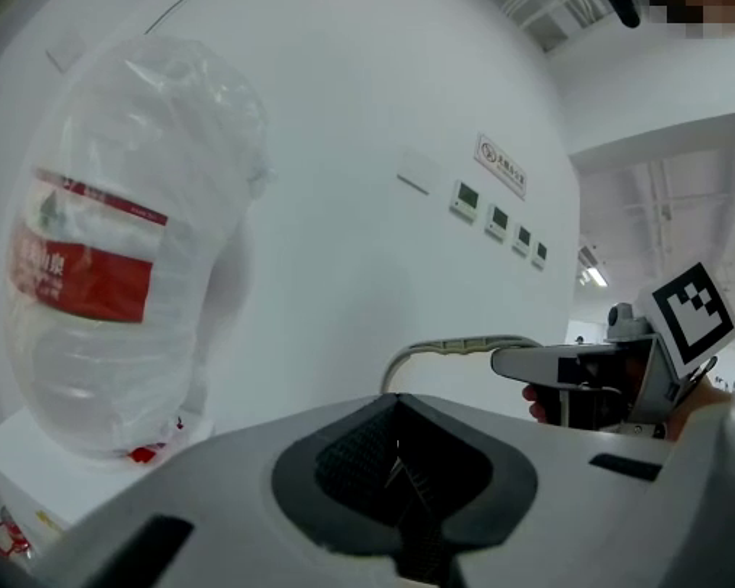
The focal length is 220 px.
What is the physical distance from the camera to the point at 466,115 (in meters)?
0.50

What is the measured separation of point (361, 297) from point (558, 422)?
36.8cm

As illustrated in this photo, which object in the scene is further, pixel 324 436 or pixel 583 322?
pixel 583 322

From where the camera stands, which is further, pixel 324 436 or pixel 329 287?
pixel 329 287

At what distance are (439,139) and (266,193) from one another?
1.451 ft

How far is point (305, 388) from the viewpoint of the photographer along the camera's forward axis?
410mm

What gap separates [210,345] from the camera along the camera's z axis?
0.35 m

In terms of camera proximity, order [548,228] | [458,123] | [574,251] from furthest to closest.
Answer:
[574,251], [548,228], [458,123]

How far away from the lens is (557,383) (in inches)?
4.93

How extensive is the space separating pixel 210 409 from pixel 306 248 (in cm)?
35.8

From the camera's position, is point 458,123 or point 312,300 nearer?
point 312,300

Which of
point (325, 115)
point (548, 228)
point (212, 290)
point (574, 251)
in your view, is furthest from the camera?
point (574, 251)

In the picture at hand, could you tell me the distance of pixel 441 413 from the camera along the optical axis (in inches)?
3.29

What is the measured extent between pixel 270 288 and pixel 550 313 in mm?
944

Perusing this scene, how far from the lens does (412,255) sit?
0.47 meters

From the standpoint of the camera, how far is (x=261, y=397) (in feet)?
1.26

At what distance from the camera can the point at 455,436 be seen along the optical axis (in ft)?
0.21

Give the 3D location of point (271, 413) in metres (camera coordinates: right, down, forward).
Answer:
(-0.191, 0.233, 0.389)

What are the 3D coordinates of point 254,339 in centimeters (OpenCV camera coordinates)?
(-20.4, 8.2, 37.6)

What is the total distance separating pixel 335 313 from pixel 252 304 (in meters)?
0.15

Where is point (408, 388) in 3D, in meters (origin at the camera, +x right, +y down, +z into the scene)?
(0.092, 0.225, 0.487)

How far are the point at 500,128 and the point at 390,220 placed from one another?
582 millimetres

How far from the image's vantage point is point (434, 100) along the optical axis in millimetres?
462
